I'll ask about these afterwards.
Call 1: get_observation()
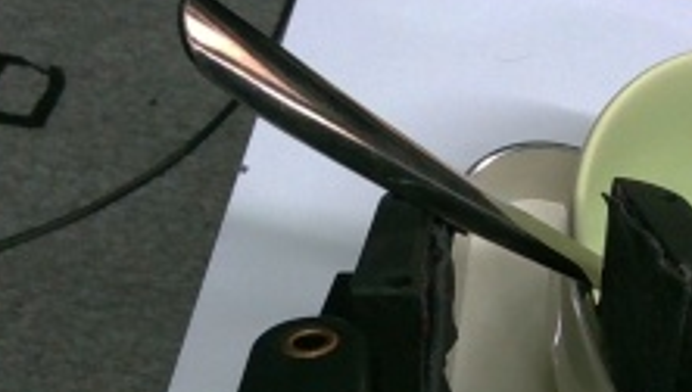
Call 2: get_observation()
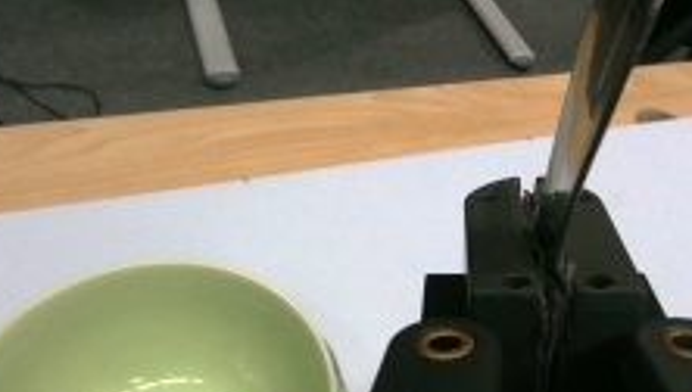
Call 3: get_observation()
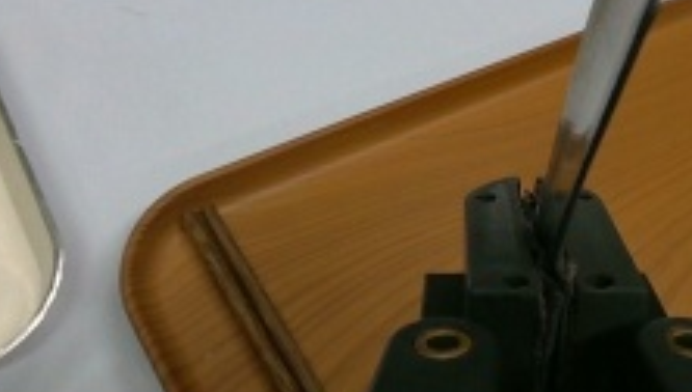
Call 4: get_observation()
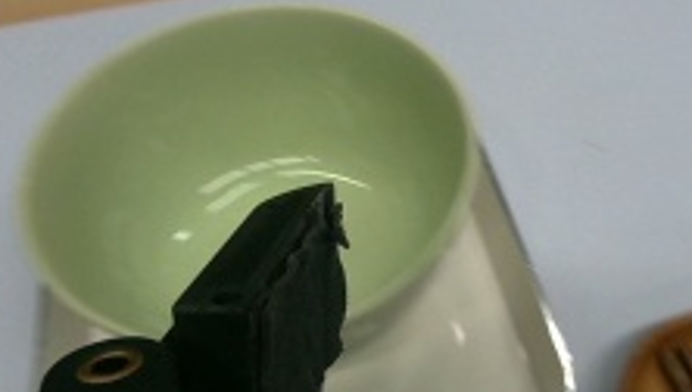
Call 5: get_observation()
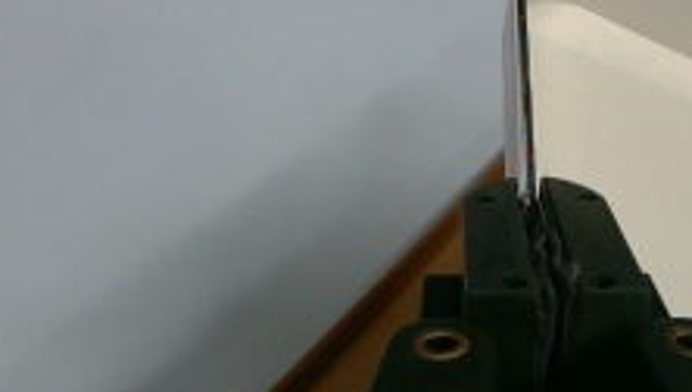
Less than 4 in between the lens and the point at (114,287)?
no
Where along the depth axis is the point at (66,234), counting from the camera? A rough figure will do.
10 in
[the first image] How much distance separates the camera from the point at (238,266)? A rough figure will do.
7 in
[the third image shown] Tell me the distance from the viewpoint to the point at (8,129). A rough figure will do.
8 in
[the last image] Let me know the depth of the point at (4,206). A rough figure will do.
10 in
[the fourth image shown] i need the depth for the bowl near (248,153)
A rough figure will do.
10 in
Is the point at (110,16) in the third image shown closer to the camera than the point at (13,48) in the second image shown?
yes
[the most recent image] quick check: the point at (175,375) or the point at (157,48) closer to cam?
the point at (175,375)
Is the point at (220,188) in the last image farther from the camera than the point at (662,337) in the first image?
yes
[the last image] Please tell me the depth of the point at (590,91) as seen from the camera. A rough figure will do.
8 in
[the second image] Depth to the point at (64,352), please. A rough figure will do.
11 in
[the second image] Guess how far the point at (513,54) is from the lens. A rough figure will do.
66 in
